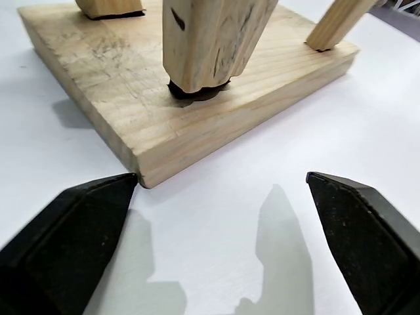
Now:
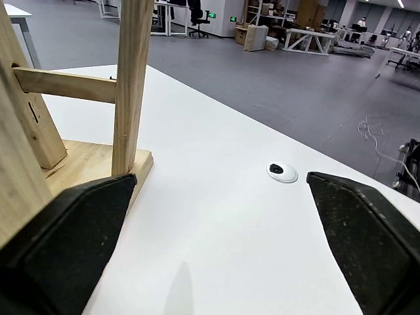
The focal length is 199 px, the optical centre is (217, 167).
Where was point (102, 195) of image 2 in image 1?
on the gripper
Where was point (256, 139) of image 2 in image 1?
[401, 46]
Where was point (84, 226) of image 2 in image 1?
on the gripper
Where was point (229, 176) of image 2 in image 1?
[378, 63]
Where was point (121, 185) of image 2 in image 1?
on the gripper
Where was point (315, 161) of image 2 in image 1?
out of view
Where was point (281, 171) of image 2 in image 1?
out of view
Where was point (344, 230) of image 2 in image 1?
on the gripper
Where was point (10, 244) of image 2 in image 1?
on the gripper
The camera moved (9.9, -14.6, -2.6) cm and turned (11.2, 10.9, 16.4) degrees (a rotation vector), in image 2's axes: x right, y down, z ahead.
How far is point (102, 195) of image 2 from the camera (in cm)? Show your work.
Same point in image 1: it moves with the camera, so can't triangulate
Depth by eye ≈ 7.2 cm
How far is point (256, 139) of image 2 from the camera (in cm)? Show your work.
Same point in image 1: (401, 46)
Lens distortion: too large to triangulate
Depth by eye ≈ 45.6 cm
